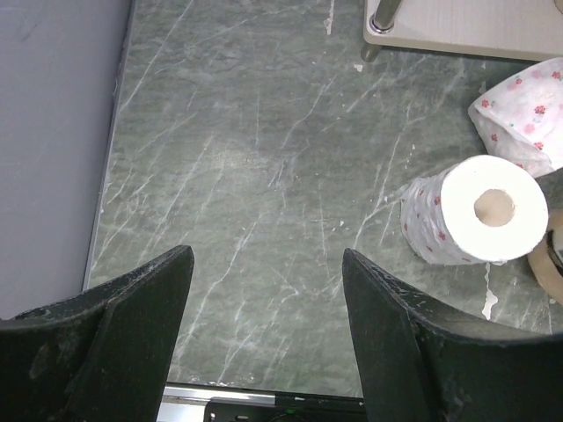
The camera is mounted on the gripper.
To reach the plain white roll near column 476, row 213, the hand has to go right.
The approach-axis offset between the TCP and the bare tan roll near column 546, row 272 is 13.0 cm.
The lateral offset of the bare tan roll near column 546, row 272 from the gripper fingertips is 31.6 cm right.
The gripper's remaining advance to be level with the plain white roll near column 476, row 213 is 14.6 cm.
